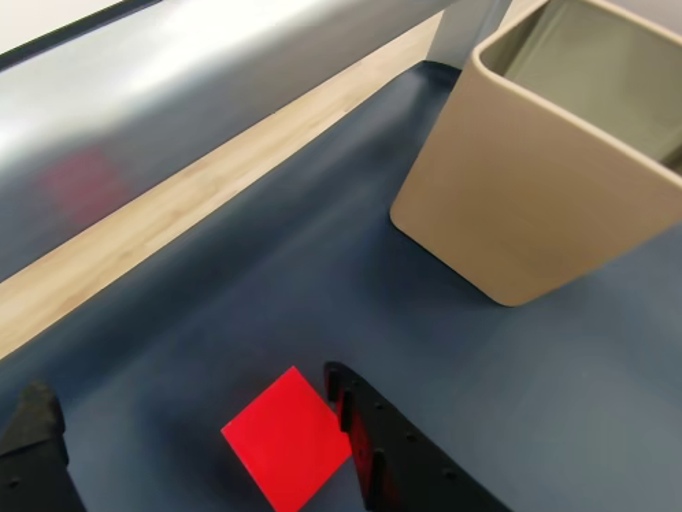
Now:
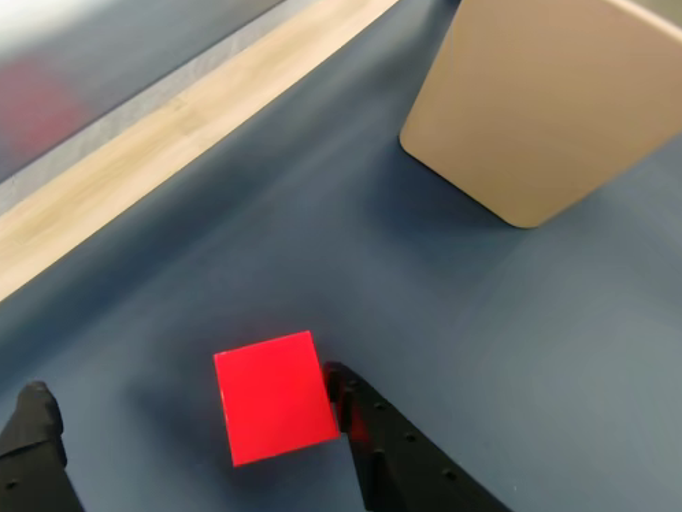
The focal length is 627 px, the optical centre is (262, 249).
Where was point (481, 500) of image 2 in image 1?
on the gripper
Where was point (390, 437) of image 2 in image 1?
on the gripper
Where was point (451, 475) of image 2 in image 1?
on the gripper
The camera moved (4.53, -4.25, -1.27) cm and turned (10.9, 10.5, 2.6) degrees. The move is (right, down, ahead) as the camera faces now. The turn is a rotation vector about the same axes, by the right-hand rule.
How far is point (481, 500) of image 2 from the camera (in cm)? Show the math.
Same point in image 1: it moves with the camera, so can't triangulate
Estimated depth ≈ 8.3 cm
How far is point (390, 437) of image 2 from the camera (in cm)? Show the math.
Same point in image 1: it moves with the camera, so can't triangulate
Estimated depth ≈ 10.6 cm
